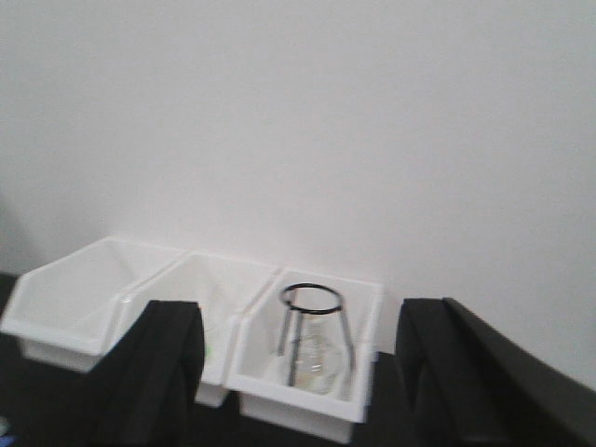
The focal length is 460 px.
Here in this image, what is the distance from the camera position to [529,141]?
0.585 metres

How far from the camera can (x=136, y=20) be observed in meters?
0.698

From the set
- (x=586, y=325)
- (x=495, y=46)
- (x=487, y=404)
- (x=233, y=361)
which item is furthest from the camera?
(x=586, y=325)

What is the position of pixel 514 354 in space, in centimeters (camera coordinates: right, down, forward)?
(4.0, 2.7, 8.5)

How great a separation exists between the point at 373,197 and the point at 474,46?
233mm

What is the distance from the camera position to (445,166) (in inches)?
24.45

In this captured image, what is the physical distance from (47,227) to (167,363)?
0.879 metres

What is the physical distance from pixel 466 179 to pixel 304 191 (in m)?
0.226

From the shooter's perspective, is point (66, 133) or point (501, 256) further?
point (66, 133)

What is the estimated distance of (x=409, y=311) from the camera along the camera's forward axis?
107mm

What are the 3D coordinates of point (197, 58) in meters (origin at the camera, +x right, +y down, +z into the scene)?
(-0.145, -0.226, 0.686)

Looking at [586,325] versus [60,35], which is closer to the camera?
[586,325]

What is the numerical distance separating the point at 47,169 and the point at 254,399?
1.833 ft

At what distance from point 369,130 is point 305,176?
0.376ft

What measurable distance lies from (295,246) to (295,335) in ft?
0.547

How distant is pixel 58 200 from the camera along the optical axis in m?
0.832

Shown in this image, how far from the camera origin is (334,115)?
64.8 cm

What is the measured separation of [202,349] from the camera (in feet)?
0.378

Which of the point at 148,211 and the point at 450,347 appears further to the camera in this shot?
the point at 148,211

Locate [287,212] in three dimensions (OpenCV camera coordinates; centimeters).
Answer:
(-1.3, 0.5, 70.6)

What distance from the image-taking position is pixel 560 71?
557mm

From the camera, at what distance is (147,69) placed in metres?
0.714

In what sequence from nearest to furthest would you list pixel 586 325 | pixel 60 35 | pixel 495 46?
pixel 495 46 < pixel 586 325 < pixel 60 35
